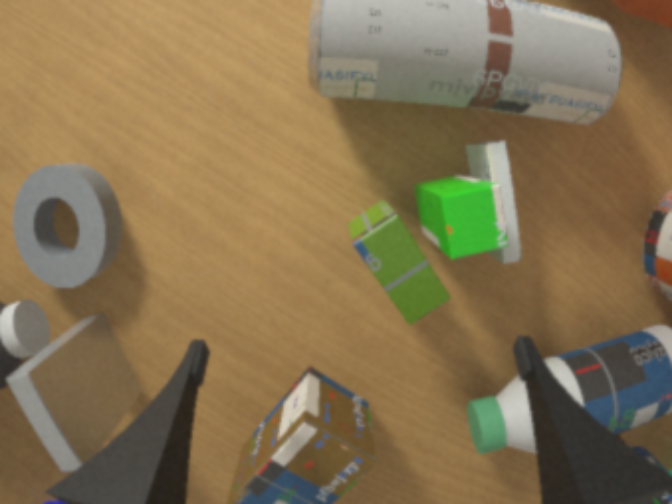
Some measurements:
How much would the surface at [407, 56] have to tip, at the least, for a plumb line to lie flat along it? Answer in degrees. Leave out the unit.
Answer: 62
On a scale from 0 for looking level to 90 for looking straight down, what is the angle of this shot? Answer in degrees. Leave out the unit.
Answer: 77
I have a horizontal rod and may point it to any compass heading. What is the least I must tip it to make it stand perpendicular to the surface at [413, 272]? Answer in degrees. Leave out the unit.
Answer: 90
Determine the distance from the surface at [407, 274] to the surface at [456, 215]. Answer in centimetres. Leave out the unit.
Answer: 3.0
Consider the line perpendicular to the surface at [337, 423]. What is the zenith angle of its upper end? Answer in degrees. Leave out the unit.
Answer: 90
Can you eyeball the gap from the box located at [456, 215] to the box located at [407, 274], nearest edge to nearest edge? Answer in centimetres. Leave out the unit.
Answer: 0.8
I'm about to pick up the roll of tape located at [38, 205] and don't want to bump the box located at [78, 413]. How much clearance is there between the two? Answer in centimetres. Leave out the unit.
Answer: 2.1
